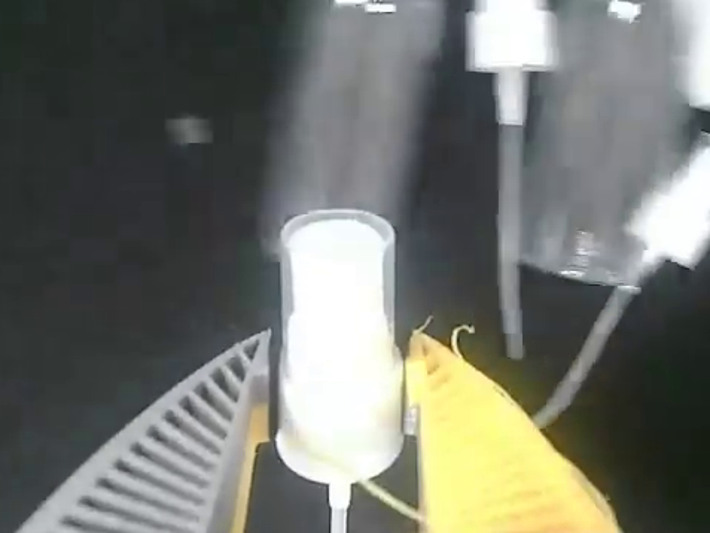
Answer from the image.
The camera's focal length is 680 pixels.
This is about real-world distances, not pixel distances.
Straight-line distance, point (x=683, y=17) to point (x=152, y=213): eighteen centimetres.
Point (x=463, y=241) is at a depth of twenty-four centimetres.
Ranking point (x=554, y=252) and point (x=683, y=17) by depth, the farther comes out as point (x=554, y=252).
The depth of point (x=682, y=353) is twenty-five centimetres.
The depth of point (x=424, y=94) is twenty-three centimetres.
